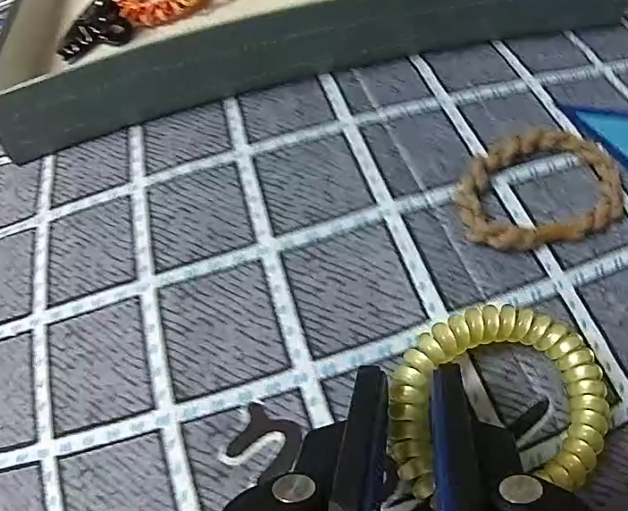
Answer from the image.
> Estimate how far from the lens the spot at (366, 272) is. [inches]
Close to 6.3 inches.
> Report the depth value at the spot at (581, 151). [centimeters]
The depth is 17.5 centimeters.
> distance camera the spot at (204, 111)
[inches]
Depth: 8.3 inches.
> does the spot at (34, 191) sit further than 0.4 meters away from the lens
nope
